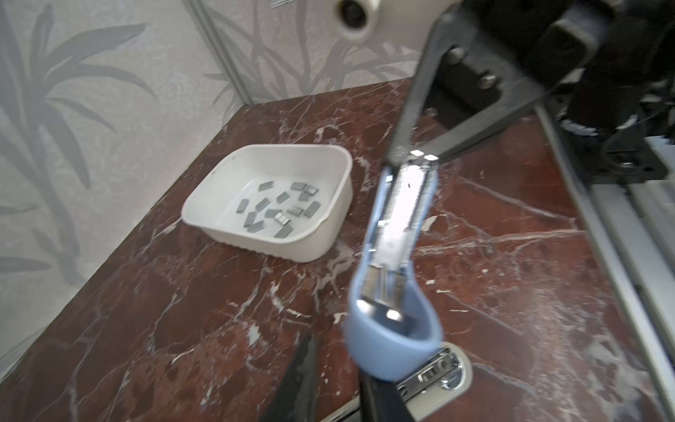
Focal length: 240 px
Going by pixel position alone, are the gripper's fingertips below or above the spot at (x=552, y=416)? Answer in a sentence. In the photo, the gripper's fingertips are above the spot at (x=552, y=416).
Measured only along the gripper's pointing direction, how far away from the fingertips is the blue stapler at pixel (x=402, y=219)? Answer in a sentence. Projected onto the approach axis, the distance from the fingertips to the blue stapler at pixel (x=402, y=219) comes to 0.037 m.
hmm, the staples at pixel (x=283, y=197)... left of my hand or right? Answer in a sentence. In this image, the staples at pixel (x=283, y=197) sits on the gripper's left.
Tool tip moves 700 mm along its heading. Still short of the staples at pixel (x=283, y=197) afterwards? no
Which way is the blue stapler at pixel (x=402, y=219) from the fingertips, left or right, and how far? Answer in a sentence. The arm's lateral step to align the jaws with the blue stapler at pixel (x=402, y=219) is 0.032 m right.
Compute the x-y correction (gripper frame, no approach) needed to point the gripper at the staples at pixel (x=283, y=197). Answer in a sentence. The sideways and vertical offset from the gripper's axis to the staples at pixel (x=283, y=197) is 0.085 m left and 0.074 m down.
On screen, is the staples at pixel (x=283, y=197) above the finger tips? Yes.
